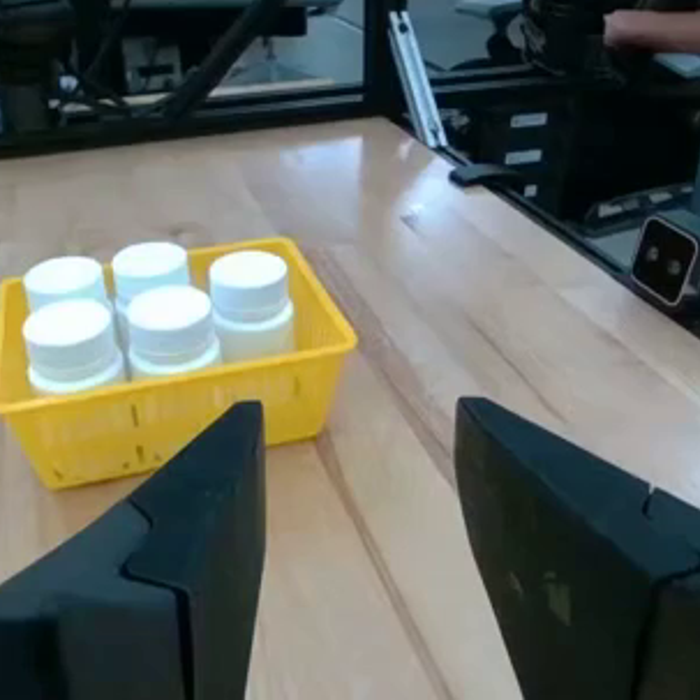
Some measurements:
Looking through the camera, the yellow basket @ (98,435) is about 30 cm away.
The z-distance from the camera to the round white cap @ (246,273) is 33 cm.
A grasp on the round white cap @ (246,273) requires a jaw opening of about 3 cm.
